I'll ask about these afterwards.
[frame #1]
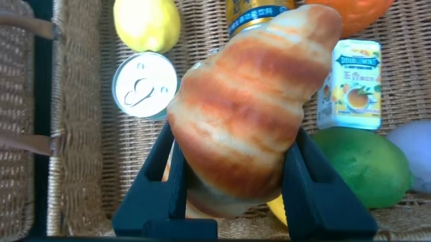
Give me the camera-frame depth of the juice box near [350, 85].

7.5 in

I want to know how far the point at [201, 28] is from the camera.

10.1 in

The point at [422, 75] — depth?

9.2 in

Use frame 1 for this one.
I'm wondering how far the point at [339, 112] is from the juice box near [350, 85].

1.0 in

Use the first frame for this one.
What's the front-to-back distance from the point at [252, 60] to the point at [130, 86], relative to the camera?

5.1 in

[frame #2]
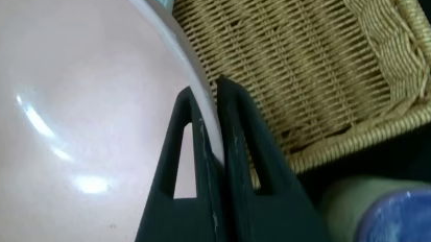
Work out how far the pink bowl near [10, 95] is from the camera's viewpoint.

6.5 in

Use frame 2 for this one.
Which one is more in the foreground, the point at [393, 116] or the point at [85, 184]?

The point at [85, 184]

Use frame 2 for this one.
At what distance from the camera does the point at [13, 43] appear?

6.1 in

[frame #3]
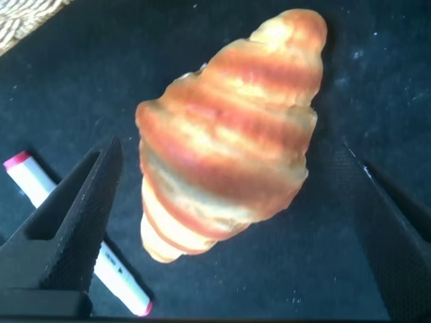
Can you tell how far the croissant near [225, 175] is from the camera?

4.6 in

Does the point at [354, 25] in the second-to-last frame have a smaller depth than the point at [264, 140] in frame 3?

No

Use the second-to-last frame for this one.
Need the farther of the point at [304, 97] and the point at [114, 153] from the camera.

The point at [304, 97]

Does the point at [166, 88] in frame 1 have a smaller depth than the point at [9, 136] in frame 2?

No

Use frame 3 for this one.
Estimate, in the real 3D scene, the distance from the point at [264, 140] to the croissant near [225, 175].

0.8 in

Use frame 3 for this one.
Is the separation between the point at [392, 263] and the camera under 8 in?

Yes

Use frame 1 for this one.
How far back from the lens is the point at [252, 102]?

3.3 in

